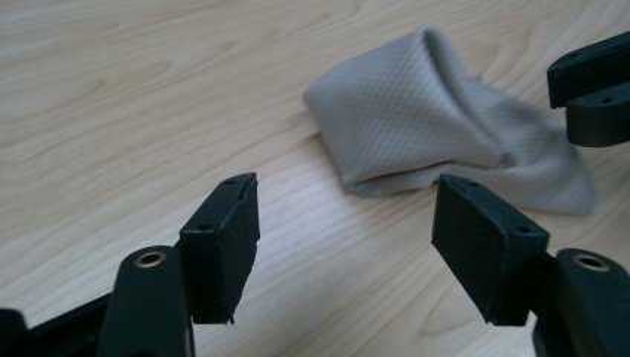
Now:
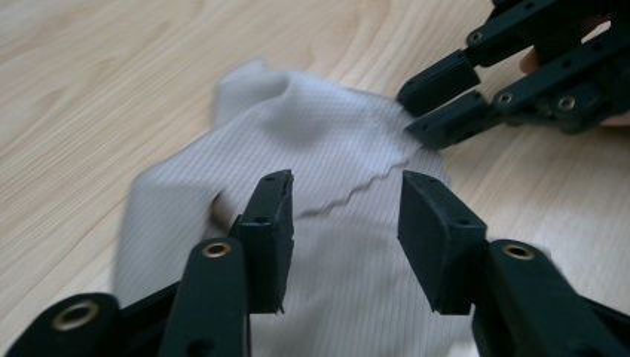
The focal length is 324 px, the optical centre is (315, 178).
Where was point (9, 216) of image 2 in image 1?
[182, 120]
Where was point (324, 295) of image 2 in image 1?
hidden
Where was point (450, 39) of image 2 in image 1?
hidden
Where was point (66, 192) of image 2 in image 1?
[230, 115]
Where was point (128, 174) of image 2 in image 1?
[284, 115]
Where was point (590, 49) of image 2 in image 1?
out of view
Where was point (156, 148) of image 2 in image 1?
hidden
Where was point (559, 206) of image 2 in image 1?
out of view
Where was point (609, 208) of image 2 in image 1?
out of view
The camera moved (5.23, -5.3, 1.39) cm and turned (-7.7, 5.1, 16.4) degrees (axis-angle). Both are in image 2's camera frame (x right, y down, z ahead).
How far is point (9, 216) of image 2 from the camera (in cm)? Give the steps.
Match in image 1: (182, 120)
Lens distortion: small
Corrected for the turn = (182, 120) rotated by (7.7, -5.1, -16.4) degrees = (125, 118)
Shift in x = 125 - 9 = 116 px
Pixels from centre = 125 - 315 = -190 px
Depth = (focal length × move right - pixels from centre × move ahead) / shift = (324 × 5.23 - (-190) × 1.39) / 116 = (1694.52 - (-264.1)) / 116 = 1958.62 / 116 = 16.9 cm
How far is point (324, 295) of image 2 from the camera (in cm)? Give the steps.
Match in image 1: hidden, so can't triangulate
Depth ≈ 14.7 cm
